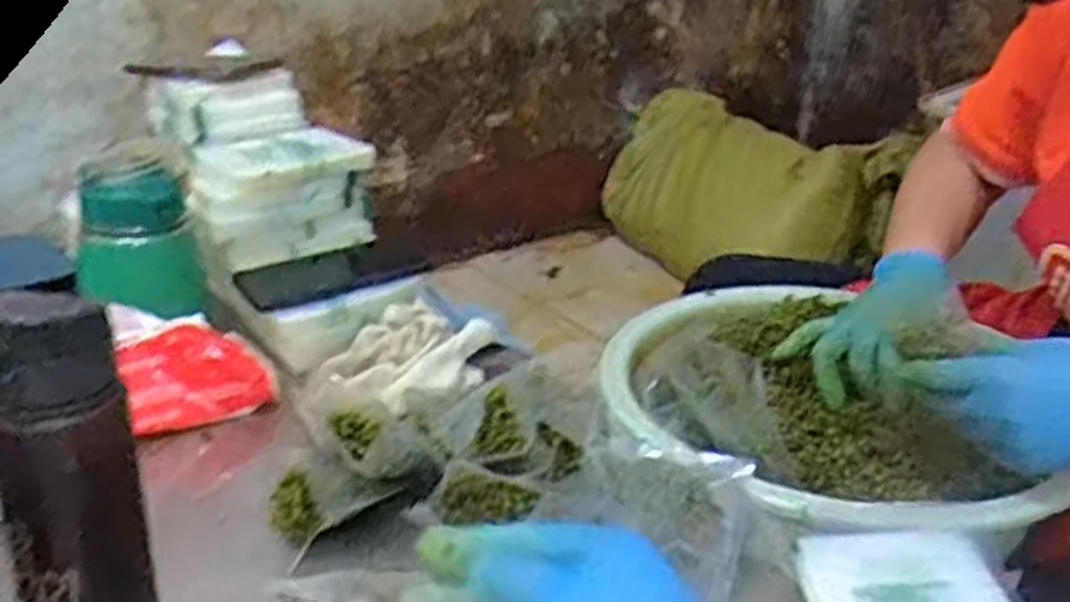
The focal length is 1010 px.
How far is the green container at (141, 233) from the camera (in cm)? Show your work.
Opposite edges: (144, 150), (144, 312)
Actual size ≈ 13.9 cm
Size in the image = 312 - 150 = 162 px
Distance = focal length × actual size / size in the image = 1010 × 13.9 / 162 = 86.7 cm
